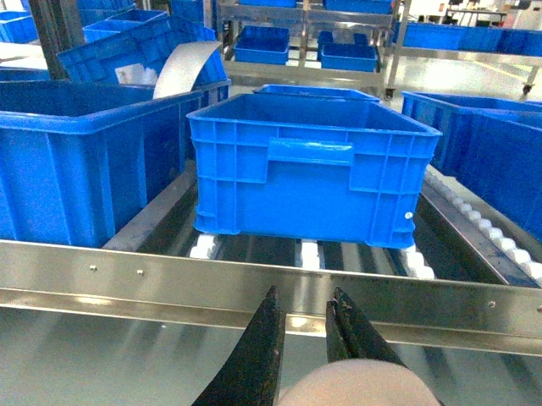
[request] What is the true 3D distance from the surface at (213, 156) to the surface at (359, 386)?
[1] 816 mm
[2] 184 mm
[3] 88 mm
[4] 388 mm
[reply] 4
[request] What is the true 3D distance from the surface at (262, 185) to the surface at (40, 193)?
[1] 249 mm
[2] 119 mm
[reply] 1
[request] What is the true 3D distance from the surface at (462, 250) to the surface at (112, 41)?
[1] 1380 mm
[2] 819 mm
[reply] 2
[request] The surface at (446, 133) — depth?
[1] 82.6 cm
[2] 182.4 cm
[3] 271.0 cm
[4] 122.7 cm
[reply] 1
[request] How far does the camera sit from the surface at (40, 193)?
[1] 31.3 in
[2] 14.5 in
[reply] 2
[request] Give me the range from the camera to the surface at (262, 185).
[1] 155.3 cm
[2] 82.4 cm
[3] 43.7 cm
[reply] 3
